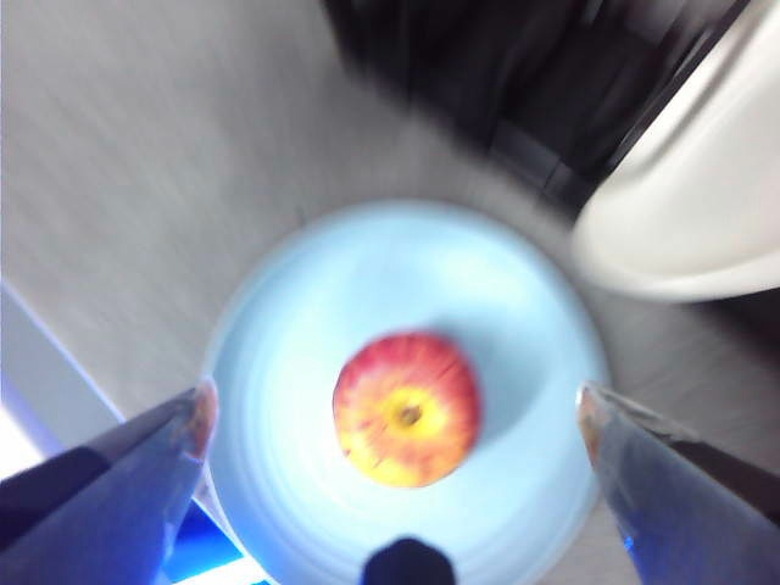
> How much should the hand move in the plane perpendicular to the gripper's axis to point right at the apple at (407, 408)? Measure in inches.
0.1 inches to the right and 2.3 inches down
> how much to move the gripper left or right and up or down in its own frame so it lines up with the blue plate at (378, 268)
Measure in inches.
0.4 inches to the left and 1.0 inches down
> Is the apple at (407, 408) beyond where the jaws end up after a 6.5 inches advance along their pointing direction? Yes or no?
No
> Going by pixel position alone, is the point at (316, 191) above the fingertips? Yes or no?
Yes
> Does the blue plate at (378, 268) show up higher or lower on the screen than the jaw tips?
Higher
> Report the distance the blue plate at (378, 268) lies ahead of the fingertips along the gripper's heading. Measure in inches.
6.7 inches
